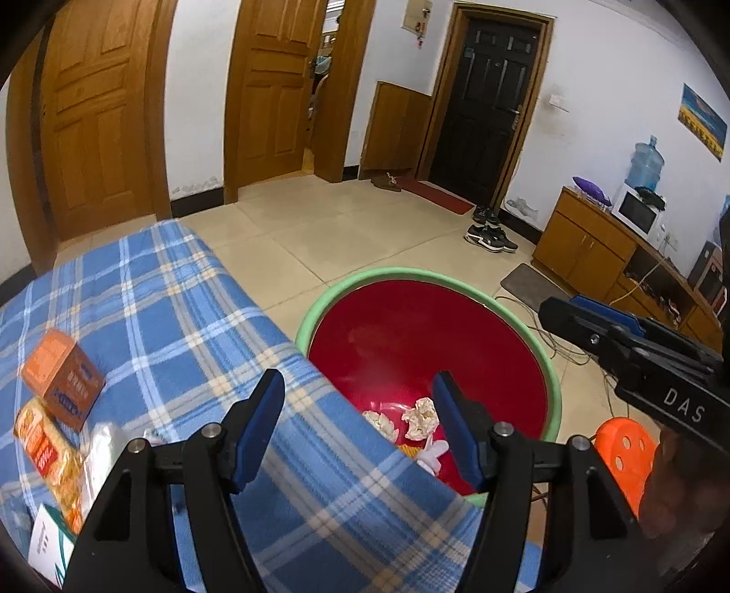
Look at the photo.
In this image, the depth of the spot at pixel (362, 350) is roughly 0.334 meters.
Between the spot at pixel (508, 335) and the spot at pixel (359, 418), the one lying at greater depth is the spot at pixel (508, 335).
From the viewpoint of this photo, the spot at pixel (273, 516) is 0.107 meters away.
